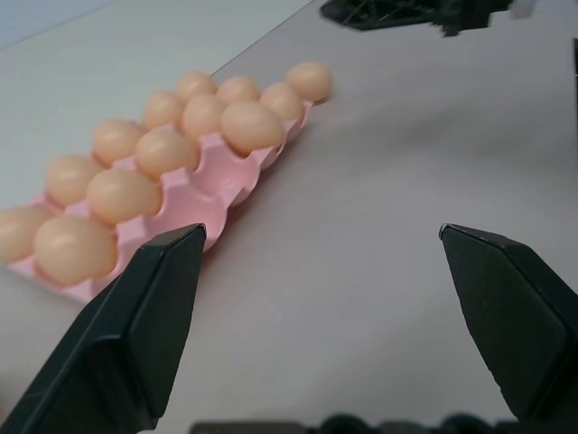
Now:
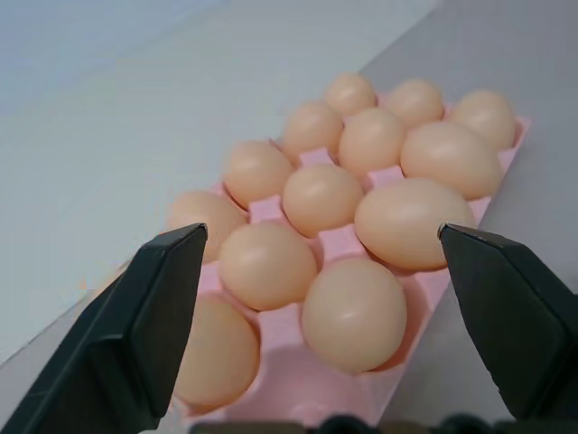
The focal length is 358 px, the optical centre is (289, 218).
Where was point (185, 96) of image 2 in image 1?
[60, 91]
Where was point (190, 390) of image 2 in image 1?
[66, 273]
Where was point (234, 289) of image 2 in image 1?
[96, 212]
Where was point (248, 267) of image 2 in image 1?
[107, 195]
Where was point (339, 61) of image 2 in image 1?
[199, 64]
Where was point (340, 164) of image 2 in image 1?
[183, 134]
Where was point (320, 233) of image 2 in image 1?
[162, 175]
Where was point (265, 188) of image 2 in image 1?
[125, 151]
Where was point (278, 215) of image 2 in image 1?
[134, 167]
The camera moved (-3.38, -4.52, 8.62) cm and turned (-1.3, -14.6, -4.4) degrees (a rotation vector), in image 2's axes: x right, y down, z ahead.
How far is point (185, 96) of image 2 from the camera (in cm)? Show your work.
Match in image 1: (60, 91)
Lens distortion: small
Corrected for the turn = (60, 91) rotated by (1.3, 14.6, 4.4) degrees = (180, 84)
Parallax in y = 84 − 96 = -12 px
Pixels from centre = 84 − 218 = -134 px
Depth = (focal length × move down − pixels from centre × move ahead) / parallax = (358 × (-4.52) − (-134) × 8.62) / (-12) = (-1618.16 − (-1155.08)) / (-12) = -463.08 / (-12) = 38.6 cm
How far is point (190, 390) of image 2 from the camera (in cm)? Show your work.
Match in image 1: (66, 273)
Lens distortion: small
Corrected for the turn = (66, 273) rotated by (1.3, 14.6, 4.4) degrees = (175, 247)
Parallax in y = 247 − 390 = -143 px
Pixels from centre = 247 − 218 = 29 px
Depth = (focal length × move down − pixels from centre × move ahead) / parallax = (358 × (-4.52) − 29 × 8.62) / (-143) = (-1618.16 − 249.98) / (-143) = -1868.14 / (-143) = 13.1 cm
